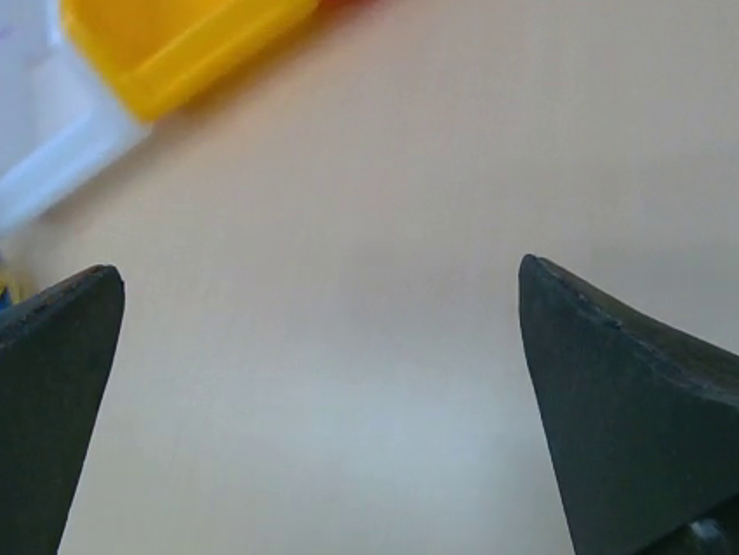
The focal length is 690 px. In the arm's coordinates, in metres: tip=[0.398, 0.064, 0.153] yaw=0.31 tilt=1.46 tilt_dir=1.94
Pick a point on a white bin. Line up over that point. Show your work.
White bin: at (13, 103)
Going straight down, the gripper lands at: (505, 409)
Error right in the picture: about -0.291 m
Error up in the picture: about 0.231 m
Picture right, in the arm's axes = (cos(yaw), sin(yaw)) = (cos(0.31), sin(0.31)) = (0.952, 0.305)
Picture up, in the arm's axes = (-sin(yaw), cos(yaw)) = (-0.305, 0.952)
Move = error right * picture right + error up * picture up = -0.291 * (0.952, 0.305) + 0.231 * (-0.305, 0.952) = (-0.347, 0.131) m
New position = tip + move = (0.398, 0.064) + (-0.347, 0.131) = (0.051, 0.195) m
Distance to move = sqrt((-0.347)^2 + 0.131^2) = 0.371 m
Lined up before moving (within 0.02 m)? 0.371 >= 0.02, so no
